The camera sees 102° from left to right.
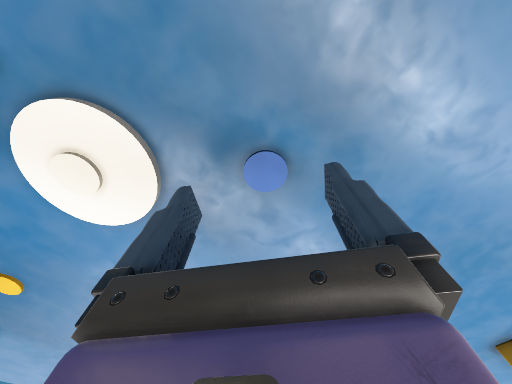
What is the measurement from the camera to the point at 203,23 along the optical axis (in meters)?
0.137

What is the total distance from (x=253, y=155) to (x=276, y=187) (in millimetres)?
38

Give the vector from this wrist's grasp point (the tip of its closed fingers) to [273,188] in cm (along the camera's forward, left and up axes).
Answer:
(4.1, -1.4, 0.3)

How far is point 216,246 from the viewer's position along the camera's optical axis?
0.239 meters

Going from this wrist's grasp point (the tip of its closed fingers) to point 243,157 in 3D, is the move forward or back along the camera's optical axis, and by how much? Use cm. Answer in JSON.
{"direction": "forward", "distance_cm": 3.0}

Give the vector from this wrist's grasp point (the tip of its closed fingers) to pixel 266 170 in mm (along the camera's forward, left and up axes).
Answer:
(32, -7, 19)

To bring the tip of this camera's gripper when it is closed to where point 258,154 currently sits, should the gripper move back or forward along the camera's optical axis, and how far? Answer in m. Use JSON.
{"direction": "forward", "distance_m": 0.024}

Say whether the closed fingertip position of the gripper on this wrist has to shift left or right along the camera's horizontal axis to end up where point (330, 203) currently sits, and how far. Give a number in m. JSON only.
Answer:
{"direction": "right", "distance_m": 0.048}

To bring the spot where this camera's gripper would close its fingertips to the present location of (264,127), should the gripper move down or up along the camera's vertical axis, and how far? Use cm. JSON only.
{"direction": "up", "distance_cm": 5.2}

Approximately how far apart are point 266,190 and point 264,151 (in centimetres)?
3.8

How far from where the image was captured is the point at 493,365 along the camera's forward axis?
1.250ft

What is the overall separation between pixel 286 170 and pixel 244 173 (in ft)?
0.123

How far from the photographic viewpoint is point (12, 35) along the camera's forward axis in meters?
0.141

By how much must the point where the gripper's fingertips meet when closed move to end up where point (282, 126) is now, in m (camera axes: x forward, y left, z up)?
(0.016, -0.020, 0.053)

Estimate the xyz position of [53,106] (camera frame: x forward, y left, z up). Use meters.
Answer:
(0.157, 0.152, 0.064)

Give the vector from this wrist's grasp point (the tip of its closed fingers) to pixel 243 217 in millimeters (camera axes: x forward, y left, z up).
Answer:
(64, 15, -27)

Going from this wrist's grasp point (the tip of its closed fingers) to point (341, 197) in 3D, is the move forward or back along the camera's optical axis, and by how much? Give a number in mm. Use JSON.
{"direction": "back", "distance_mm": 47}

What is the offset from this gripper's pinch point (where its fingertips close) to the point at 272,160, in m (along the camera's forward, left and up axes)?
(0.027, -0.012, 0.027)

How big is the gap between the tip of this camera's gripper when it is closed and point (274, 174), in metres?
0.040

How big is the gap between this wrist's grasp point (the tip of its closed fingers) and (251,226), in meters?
0.079
